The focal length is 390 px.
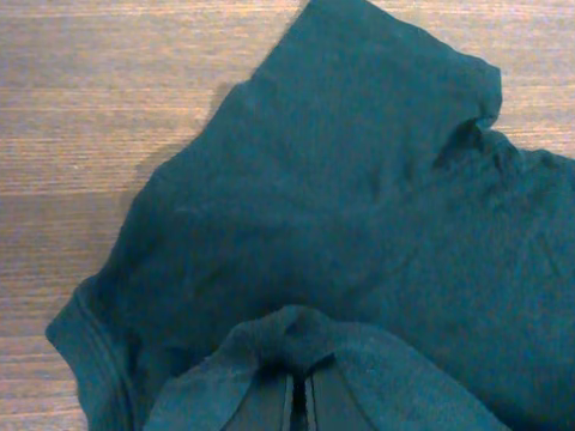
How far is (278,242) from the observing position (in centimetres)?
19.6

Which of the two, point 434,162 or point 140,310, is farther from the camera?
point 434,162

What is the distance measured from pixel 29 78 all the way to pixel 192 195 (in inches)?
4.74

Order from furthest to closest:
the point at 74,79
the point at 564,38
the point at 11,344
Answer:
the point at 564,38 → the point at 74,79 → the point at 11,344

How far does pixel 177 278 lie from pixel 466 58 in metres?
0.216

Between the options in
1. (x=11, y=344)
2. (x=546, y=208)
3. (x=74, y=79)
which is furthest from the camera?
(x=74, y=79)

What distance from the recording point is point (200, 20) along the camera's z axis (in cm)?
24.3

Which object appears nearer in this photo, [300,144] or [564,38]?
[300,144]

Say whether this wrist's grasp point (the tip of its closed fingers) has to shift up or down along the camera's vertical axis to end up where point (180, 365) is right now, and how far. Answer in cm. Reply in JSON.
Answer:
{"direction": "down", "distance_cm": 3.4}

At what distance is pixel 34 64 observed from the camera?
0.228 metres

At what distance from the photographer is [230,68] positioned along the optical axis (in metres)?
0.232

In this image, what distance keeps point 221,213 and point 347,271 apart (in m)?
0.070

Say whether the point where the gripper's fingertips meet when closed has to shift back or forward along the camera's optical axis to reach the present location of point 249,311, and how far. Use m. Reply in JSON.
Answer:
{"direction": "forward", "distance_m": 0.090}

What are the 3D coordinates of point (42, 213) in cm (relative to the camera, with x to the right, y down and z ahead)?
(-12.2, -0.1, 19.8)

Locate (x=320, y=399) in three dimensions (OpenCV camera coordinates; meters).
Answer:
(0.005, 0.030, 0.063)

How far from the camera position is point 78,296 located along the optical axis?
0.182 meters

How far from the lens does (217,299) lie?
186 millimetres

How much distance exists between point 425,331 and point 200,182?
13.5 centimetres

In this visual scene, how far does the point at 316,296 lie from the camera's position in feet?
0.617

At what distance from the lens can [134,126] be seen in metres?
0.216

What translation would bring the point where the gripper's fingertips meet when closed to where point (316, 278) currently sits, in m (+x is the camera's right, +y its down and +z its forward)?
(0.011, -0.003, 0.095)

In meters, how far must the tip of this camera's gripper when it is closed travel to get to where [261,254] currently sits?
0.101

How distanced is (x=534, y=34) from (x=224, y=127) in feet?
0.705

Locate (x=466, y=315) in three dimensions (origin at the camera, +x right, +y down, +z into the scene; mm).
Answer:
(88, 49, 186)

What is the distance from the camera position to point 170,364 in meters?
0.176

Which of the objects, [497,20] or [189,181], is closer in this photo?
[189,181]

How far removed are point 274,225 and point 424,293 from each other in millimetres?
82
